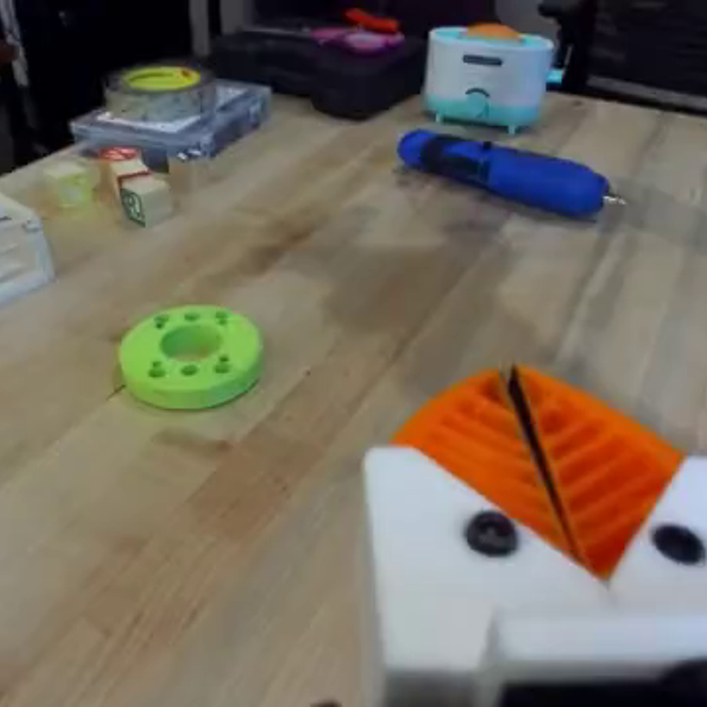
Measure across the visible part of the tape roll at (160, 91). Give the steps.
True span ≈ 10.6 cm
Edge pixels: (107, 93), (215, 93)
Span in pixels = 215 - 107 = 108 px
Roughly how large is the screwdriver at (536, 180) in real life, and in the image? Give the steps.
True span ≈ 21.7 cm
Edge pixels: (397, 145), (622, 202)
Span in pixels = sqrt((622 - 397)^2 + (202 - 145)^2) = 232 px
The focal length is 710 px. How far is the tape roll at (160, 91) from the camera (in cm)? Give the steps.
Depth = focal length * true span / span in pixels = 710 * 10.6 / 108 = 69.7 cm
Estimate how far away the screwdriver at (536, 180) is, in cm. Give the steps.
Depth = focal length * true span / span in pixels = 710 * 21.7 / 232 = 66.4 cm
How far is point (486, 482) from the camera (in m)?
0.129
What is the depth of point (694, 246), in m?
0.598
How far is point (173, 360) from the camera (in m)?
0.459
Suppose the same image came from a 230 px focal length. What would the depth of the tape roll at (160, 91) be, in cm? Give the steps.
Depth = focal length * true span / span in pixels = 230 * 10.6 / 108 = 22.6 cm
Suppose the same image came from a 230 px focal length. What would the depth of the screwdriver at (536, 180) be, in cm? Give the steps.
Depth = focal length * true span / span in pixels = 230 * 21.7 / 232 = 21.5 cm
